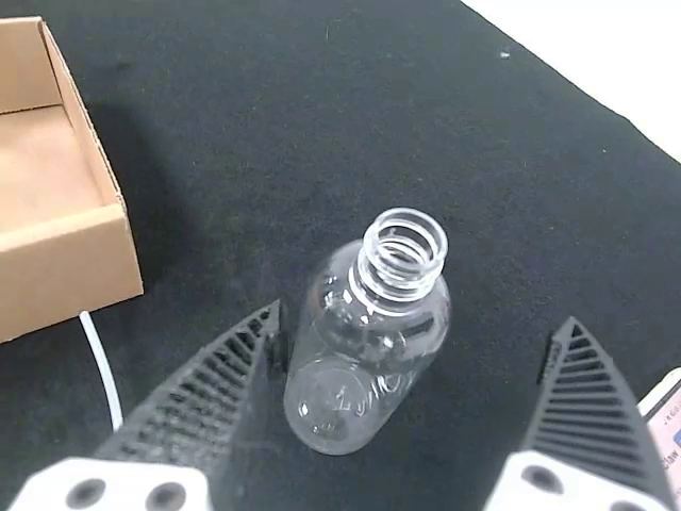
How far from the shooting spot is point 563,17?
0.41 m

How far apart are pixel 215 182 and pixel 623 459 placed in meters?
0.22

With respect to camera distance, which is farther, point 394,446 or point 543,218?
point 543,218

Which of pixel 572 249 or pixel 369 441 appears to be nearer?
pixel 369 441

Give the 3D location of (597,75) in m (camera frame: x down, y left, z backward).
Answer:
(-0.143, -0.216, -0.399)

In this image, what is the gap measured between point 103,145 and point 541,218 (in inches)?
9.50

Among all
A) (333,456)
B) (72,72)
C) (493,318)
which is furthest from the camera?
(72,72)

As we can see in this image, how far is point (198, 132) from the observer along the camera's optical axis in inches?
10.79

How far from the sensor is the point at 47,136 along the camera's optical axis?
247 mm

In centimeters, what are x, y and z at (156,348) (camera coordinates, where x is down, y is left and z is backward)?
(4.0, 7.1, -19.5)

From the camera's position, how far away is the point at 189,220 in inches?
9.26

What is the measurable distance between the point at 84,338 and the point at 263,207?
0.10 metres

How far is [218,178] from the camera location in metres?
0.26

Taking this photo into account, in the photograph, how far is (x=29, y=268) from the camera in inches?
6.37

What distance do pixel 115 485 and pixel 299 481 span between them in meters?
0.11

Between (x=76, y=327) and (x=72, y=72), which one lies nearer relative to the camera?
(x=76, y=327)

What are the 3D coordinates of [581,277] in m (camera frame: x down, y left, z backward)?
(0.014, -0.127, -0.250)

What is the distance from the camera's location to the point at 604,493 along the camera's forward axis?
0.07m

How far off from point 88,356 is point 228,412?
120mm

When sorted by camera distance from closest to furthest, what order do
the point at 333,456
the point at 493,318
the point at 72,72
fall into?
the point at 333,456
the point at 493,318
the point at 72,72

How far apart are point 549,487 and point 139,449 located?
6.7 centimetres

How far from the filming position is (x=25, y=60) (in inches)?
9.37

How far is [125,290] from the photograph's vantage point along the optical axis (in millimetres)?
195
